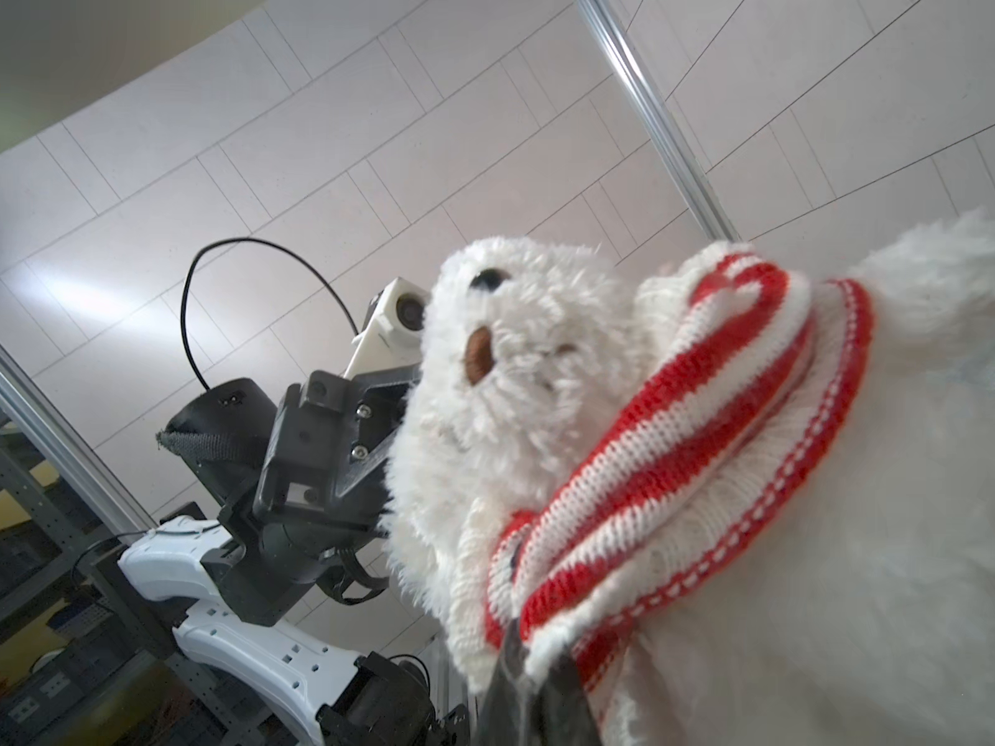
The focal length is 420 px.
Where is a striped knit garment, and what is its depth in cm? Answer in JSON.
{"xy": [620, 516], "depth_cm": 8.0}
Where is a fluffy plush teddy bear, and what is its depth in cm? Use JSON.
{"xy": [811, 547], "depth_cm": 8.9}
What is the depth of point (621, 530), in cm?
7.9
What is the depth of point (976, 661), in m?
0.080
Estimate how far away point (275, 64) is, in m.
0.673
